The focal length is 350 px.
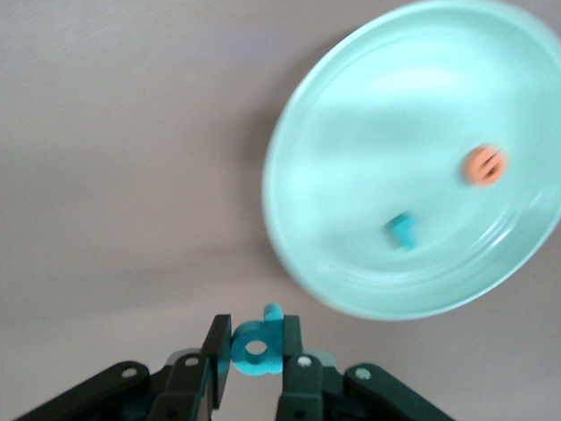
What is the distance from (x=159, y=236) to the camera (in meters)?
0.24

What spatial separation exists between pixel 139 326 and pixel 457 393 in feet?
0.94

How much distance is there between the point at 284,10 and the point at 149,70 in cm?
8.5

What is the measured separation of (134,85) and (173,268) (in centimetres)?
12.5

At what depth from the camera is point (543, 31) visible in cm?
20.7

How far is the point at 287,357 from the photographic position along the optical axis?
123mm

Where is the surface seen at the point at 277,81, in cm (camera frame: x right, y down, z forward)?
(-0.2, -7.7, 20.7)

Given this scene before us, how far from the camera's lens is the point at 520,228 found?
23.8 cm

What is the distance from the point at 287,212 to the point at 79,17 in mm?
160

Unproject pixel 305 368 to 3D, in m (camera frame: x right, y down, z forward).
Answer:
(0.008, 0.052, 0.113)

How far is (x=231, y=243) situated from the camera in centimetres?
24.3

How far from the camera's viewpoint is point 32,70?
19.5 cm

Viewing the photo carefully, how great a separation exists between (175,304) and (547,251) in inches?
11.38

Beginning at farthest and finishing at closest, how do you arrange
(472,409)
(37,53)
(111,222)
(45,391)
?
1. (472,409)
2. (45,391)
3. (111,222)
4. (37,53)

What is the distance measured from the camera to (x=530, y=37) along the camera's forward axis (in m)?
0.19

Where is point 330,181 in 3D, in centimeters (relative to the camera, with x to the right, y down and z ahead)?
(3.2, -1.9, 22.3)

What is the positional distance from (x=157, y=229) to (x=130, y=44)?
11.5 centimetres

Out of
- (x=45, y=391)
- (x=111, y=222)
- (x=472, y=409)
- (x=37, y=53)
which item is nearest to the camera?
(x=37, y=53)

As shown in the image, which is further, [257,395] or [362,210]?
[257,395]

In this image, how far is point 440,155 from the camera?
226 millimetres

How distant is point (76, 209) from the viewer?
227 millimetres

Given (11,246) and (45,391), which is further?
(45,391)

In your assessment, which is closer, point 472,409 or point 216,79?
point 216,79
